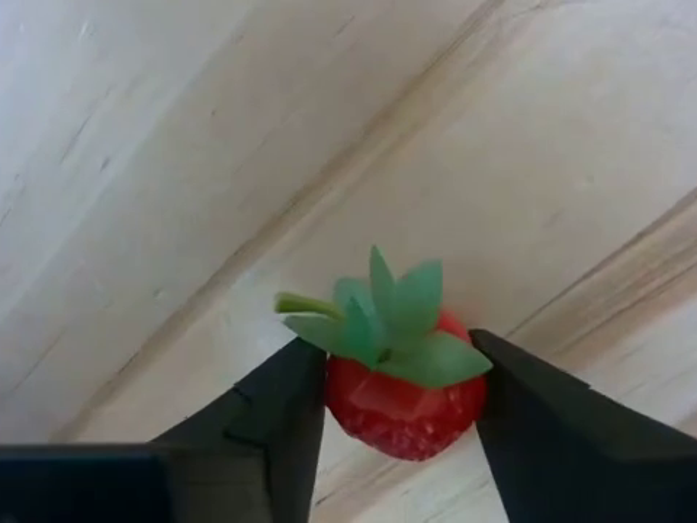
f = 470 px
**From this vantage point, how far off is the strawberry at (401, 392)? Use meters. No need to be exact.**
0.08 meters

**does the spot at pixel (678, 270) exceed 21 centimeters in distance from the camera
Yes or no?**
No

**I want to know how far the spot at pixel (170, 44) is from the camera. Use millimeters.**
91 millimeters

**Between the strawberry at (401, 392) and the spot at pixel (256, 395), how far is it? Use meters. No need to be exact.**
0.03 meters

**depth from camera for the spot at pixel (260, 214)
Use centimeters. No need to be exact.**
10 centimeters

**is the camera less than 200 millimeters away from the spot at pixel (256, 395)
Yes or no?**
Yes

